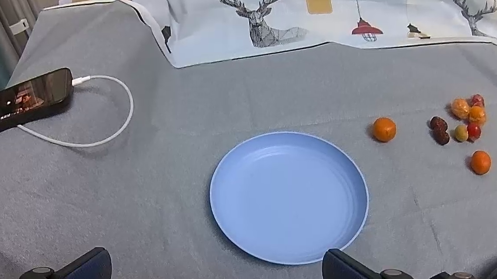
- Does the grey cloth at 22,203 appear somewhere other than right of the photo's centre?
- Yes
- Mirror this picture across its horizontal midline: is the grey cloth at 22,203 now left or right of centre?
- Left
